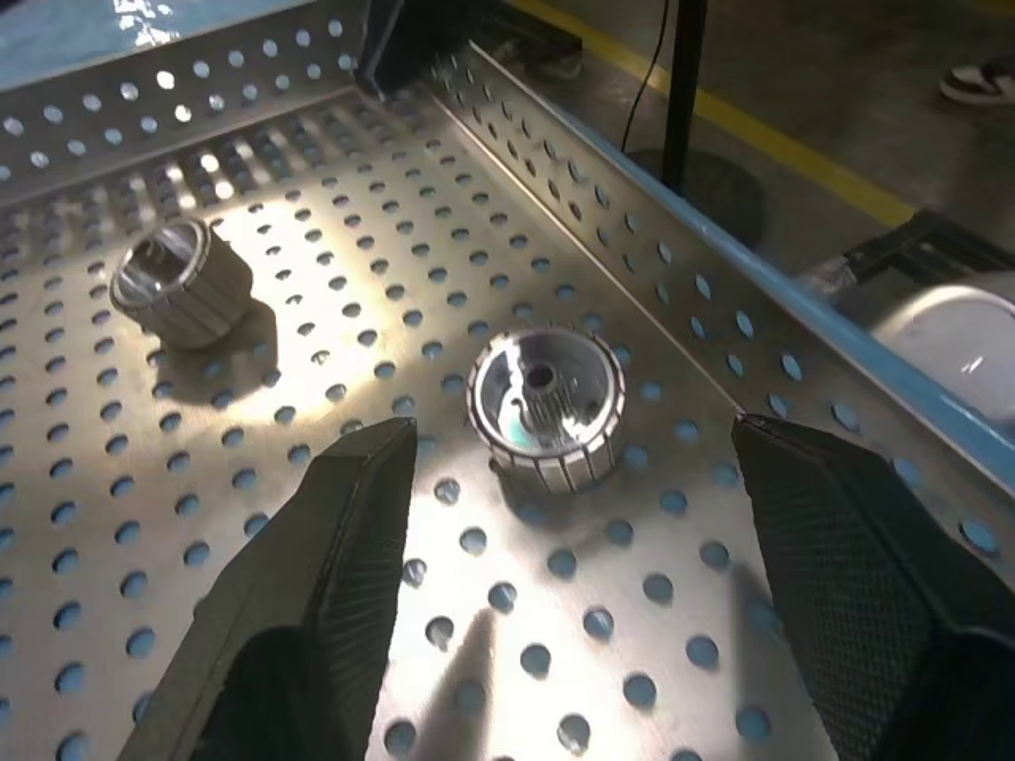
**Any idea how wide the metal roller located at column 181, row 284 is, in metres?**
About 0.039 metres.

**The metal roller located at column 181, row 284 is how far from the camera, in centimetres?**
About 17.0 centimetres.

